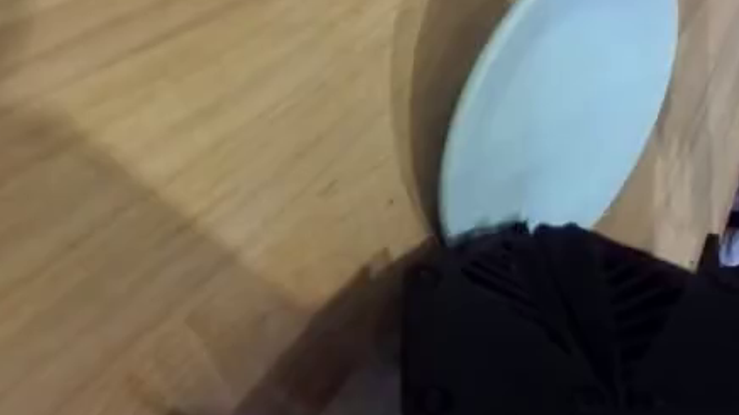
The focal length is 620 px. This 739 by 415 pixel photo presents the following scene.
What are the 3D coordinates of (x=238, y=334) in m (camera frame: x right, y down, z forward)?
(-0.026, 0.025, 0.125)

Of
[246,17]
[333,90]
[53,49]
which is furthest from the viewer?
[333,90]

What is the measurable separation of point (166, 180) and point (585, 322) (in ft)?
0.328

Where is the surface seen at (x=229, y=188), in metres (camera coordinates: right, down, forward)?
(-0.027, -0.004, 0.120)

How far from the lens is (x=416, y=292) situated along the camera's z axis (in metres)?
0.155

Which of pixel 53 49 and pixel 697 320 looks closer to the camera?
pixel 53 49

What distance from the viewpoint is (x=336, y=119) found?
143mm

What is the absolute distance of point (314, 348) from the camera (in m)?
0.144

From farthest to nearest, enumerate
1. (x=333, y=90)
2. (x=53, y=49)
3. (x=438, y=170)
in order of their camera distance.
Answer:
1. (x=438, y=170)
2. (x=333, y=90)
3. (x=53, y=49)

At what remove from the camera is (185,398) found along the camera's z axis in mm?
116

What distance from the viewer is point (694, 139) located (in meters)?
0.515

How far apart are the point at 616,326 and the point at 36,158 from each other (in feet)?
0.406

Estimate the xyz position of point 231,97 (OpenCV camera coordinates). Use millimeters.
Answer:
(-26, -21, 118)

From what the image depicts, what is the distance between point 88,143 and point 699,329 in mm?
133

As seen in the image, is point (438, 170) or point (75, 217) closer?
point (75, 217)

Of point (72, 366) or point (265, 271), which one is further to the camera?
point (265, 271)

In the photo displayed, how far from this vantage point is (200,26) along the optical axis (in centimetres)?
11.1

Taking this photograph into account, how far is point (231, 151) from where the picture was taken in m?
0.119

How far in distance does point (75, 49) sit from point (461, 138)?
0.367 ft

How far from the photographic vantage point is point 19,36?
8.7cm

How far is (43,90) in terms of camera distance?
3.57 inches

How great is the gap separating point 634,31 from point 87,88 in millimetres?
162

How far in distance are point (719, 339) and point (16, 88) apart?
0.145 metres
